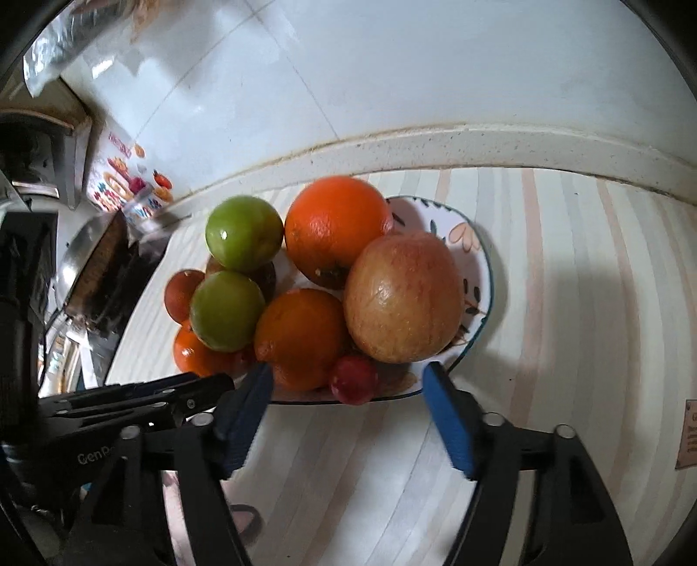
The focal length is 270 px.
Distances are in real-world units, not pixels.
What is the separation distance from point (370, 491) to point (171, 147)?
1.796ft

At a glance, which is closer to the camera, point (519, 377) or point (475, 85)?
point (519, 377)

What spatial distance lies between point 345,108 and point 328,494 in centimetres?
33.8

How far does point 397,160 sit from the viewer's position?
26.2 centimetres

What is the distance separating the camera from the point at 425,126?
0.222 metres

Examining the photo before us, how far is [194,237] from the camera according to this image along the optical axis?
443mm

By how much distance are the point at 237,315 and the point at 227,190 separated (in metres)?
0.352

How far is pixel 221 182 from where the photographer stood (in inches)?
16.05

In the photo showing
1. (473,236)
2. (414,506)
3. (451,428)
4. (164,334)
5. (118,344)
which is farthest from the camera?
(118,344)

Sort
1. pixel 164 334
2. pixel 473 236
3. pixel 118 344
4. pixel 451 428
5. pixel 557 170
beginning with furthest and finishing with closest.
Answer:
pixel 118 344
pixel 164 334
pixel 557 170
pixel 473 236
pixel 451 428

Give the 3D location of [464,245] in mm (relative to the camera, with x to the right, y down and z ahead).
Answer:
(77, -33, 163)

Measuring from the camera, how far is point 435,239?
0.399 feet

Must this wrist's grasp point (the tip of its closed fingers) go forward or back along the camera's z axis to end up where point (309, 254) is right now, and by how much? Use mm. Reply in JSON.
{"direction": "forward", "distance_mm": 29}

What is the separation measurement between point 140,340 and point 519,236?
537 mm

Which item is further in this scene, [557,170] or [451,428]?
[557,170]

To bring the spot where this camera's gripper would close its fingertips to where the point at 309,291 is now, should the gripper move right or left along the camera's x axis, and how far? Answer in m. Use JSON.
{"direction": "left", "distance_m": 0.023}

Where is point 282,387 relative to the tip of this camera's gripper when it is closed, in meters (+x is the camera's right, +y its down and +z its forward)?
(-0.040, 0.020, 0.025)

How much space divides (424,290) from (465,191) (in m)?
0.160

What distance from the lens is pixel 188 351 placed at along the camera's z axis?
182 millimetres

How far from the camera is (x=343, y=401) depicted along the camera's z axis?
128 mm

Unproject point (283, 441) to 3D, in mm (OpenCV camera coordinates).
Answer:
(-46, 106, 171)

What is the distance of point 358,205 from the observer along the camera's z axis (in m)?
0.152

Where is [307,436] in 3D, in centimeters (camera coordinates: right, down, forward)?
(-2.7, 9.7, 16.7)

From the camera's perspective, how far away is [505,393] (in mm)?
127

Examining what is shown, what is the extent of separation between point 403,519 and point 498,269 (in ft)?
0.570

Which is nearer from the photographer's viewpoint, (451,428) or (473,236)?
(451,428)

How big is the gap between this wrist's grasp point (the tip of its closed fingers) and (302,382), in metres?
0.032
